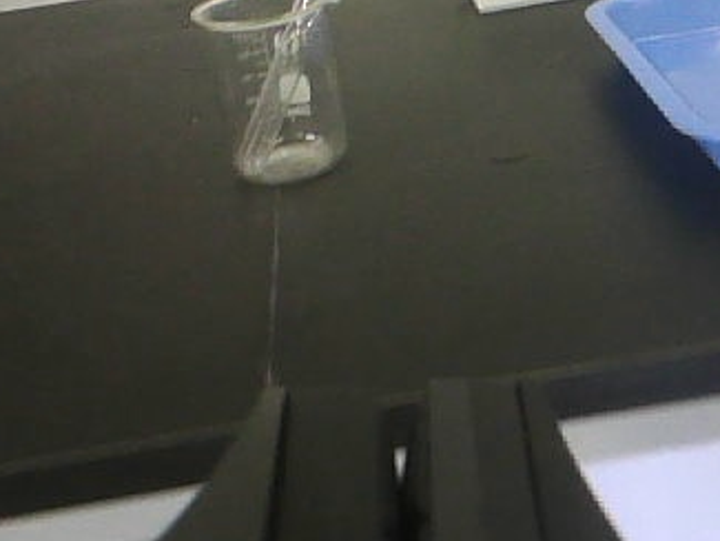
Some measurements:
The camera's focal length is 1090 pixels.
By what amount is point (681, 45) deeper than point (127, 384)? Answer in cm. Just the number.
24.1
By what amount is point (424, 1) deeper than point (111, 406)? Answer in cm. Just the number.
44.2
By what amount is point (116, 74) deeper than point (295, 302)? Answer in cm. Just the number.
35.0
